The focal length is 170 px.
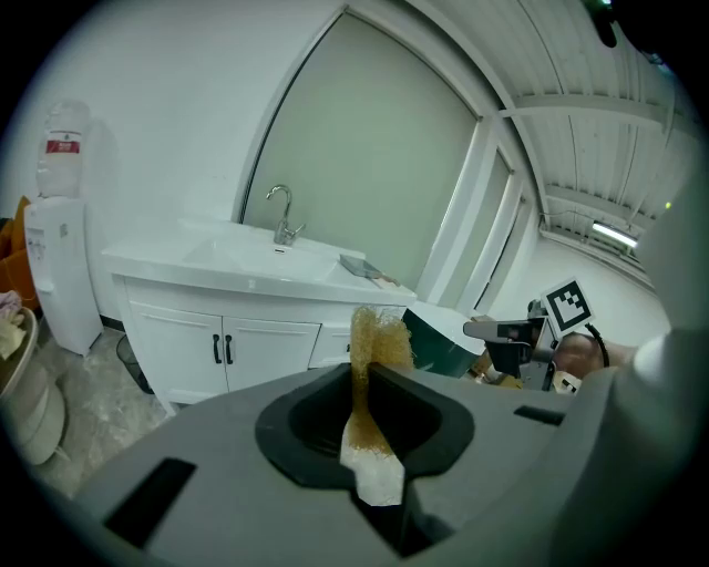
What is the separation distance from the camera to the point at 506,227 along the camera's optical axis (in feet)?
5.780

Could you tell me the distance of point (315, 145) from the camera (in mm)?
794

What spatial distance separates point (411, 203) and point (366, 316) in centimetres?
138.6

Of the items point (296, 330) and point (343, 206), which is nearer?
point (296, 330)

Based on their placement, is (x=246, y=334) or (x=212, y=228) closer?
(x=246, y=334)

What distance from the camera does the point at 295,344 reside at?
521 millimetres

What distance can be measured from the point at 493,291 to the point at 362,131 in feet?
10.096

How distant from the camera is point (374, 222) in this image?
1.175m

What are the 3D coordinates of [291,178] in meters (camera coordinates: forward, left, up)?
(0.826, 0.361, 0.585)

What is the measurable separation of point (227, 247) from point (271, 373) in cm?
54.2

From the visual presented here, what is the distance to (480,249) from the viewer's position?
1.955 m

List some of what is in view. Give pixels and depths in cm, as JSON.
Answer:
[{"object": "yellow sponge", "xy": [378, 336], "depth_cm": 11.7}]

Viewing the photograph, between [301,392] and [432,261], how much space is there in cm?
172.6

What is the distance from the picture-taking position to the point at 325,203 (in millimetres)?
970

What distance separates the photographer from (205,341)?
0.381m

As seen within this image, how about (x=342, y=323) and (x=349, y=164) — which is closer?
(x=342, y=323)

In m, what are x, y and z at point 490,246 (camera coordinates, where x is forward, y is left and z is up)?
(1.930, -1.858, 0.495)

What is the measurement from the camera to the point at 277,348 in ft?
1.633
